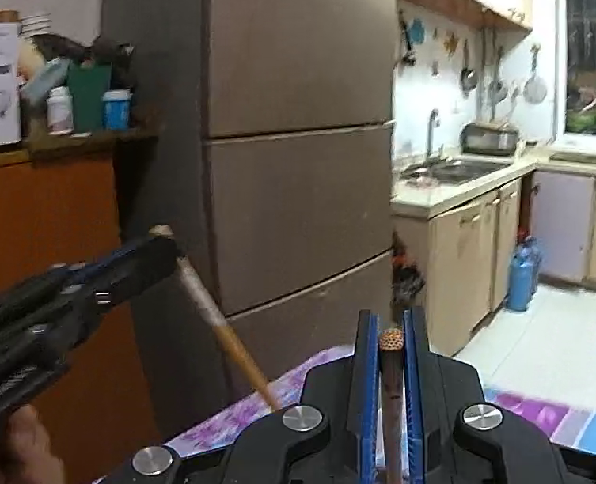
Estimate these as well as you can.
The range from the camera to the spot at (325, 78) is 1.006 metres.
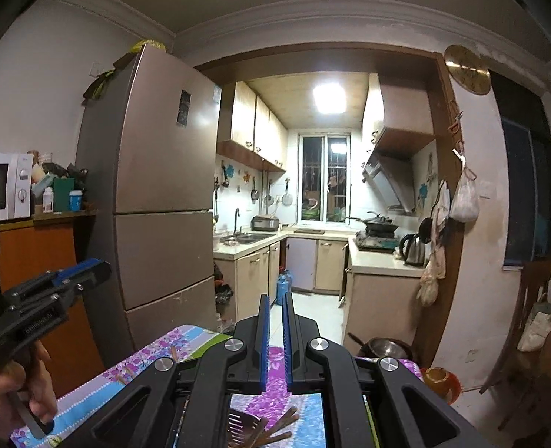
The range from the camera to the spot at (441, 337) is 0.898 metres.
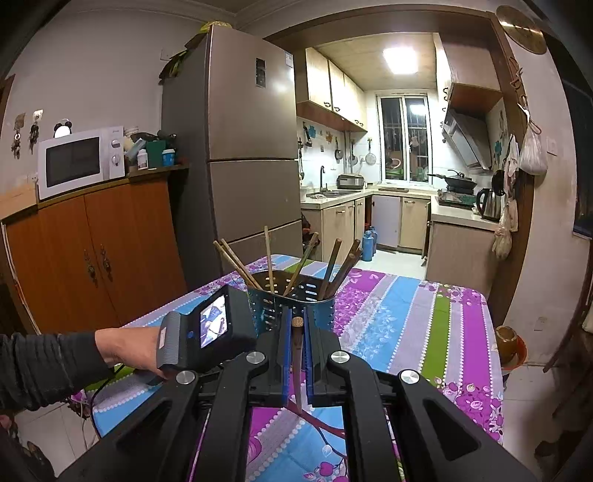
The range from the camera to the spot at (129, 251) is 0.796 metres.
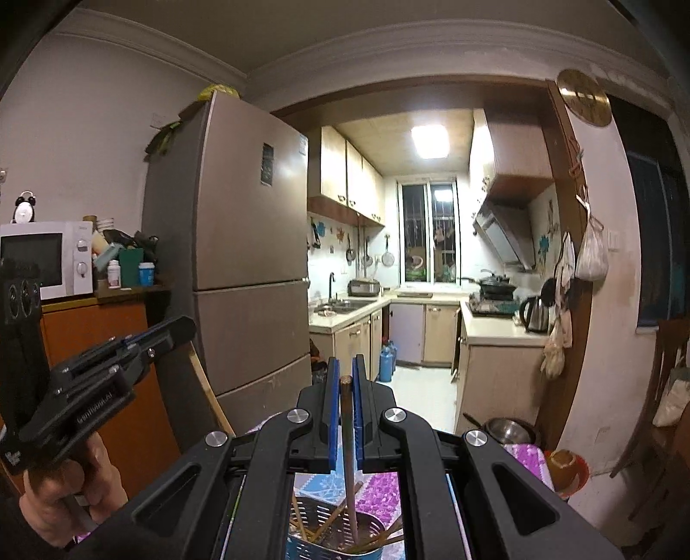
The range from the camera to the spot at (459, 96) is 1.007 metres.
